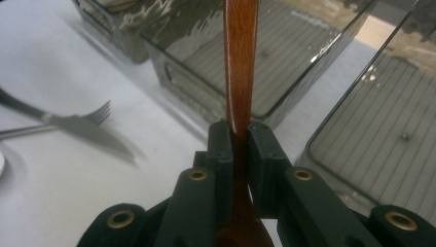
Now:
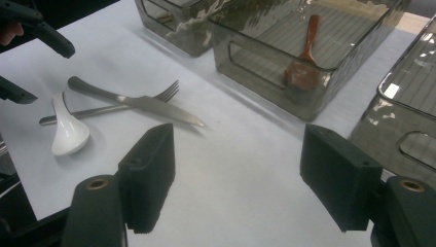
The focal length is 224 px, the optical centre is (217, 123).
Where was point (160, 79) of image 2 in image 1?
[97, 91]
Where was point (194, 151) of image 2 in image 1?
[126, 185]
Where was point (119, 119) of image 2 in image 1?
[45, 143]
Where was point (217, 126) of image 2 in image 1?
[154, 154]
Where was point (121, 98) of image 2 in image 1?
[48, 117]
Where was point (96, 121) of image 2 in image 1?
[17, 145]
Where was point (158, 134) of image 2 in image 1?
on the gripper
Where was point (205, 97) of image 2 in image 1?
[144, 117]
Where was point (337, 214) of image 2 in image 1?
on the gripper
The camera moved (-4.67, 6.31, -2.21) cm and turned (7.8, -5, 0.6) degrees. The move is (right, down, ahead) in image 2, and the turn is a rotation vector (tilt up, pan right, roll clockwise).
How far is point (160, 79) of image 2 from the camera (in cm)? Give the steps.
Same point in image 1: (97, 91)
Lens distortion: small
Without the rotation = (97, 91) rotated by (-7.8, 5, -0.6) degrees = (122, 123)
Parallax in y = 123 − 79 = 44 px
Pixels from centre = 123 − 123 = 0 px
Depth = (focal length × move down − pixels from centre × move ahead) / parallax = (224 × 6.31 − 0 × (-2.21)) / 44 = (1413.44 − 0) / 44 = 1413.44 / 44 = 32.1 cm
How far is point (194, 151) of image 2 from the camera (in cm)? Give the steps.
Same point in image 1: (126, 185)
Lens distortion: small
Without the rotation = (126, 185) rotated by (-7.8, 5, -0.6) degrees = (145, 218)
Parallax in y = 218 − 151 = 67 px
Pixels from centre = 218 − 123 = 95 px
Depth = (focal length × move down − pixels from centre × move ahead) / parallax = (224 × 6.31 − 95 × (-2.21)) / 67 = (1413.44 − (-209.95)) / 67 = 1623.39 / 67 = 24.2 cm
